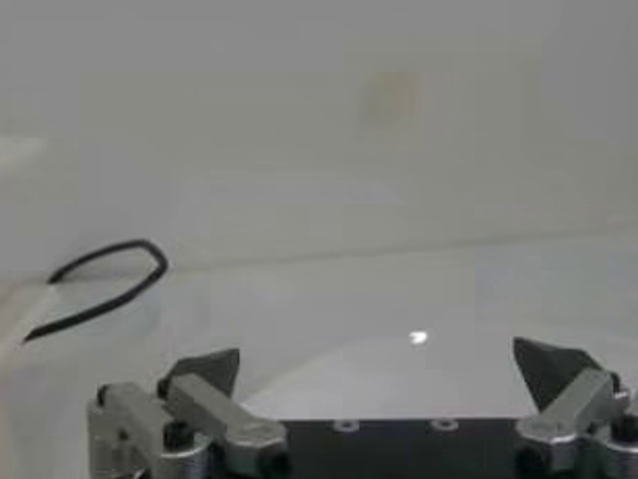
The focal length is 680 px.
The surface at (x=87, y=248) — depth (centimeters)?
62.7 cm
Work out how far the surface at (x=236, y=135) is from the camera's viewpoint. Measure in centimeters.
59.5 cm
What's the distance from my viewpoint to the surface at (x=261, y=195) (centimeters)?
61.5 cm
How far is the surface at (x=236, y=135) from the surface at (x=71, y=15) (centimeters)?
16.5 cm
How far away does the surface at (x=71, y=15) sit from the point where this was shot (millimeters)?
553 mm
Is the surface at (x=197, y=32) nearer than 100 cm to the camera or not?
Yes
